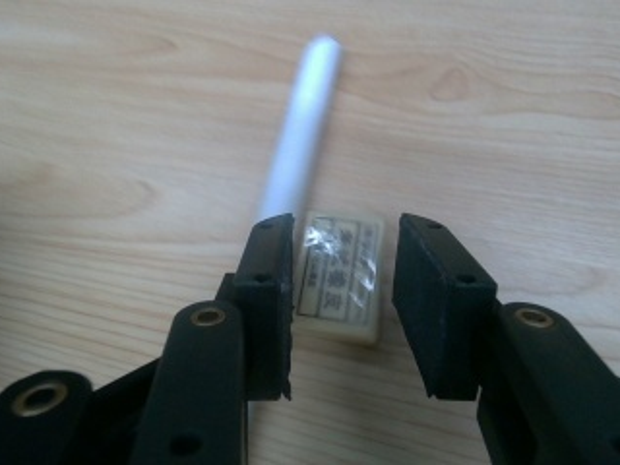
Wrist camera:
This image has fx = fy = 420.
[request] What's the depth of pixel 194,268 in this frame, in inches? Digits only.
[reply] 5.0
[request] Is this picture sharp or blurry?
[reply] It is rather soft and blurry overall, especially toward the back.
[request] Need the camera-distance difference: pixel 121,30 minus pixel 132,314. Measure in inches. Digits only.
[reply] 1.8
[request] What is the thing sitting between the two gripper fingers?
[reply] A small pale block with dark printed characters
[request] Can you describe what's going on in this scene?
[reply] A black two-fingered gripper is open over a light wood-grain surface, with a small pale block printed with dark characters between its fingers. A long white stick-like object lies behind the block, pointing away from the camera.
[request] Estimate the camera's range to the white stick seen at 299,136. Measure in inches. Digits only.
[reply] 5.3
